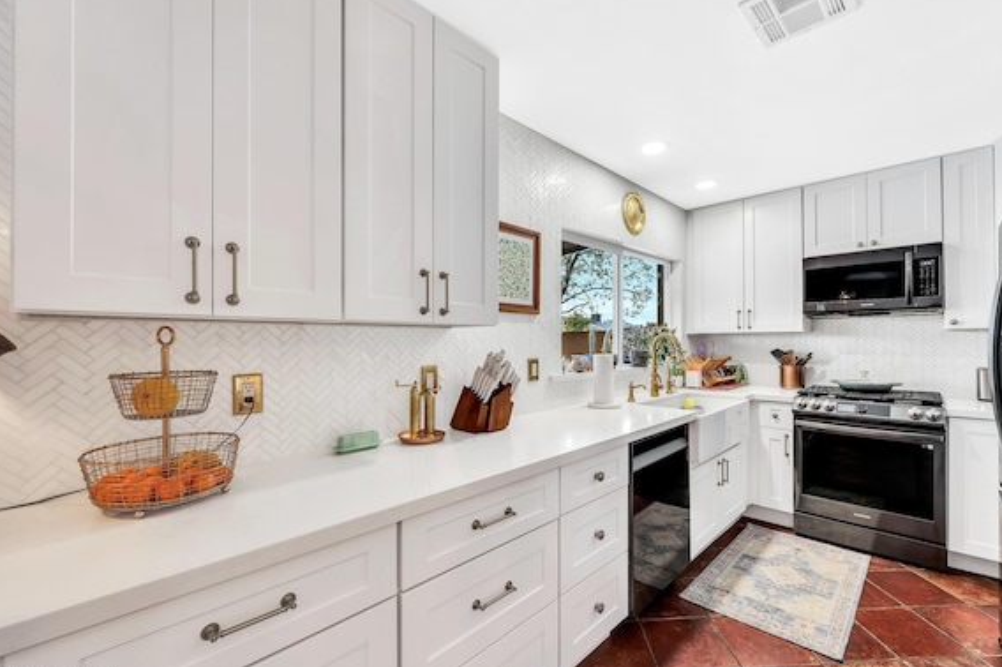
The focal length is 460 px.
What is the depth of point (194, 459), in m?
1.179
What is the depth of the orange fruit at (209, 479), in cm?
115.5
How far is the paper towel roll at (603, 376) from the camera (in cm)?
276.8
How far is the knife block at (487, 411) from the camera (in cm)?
201.2
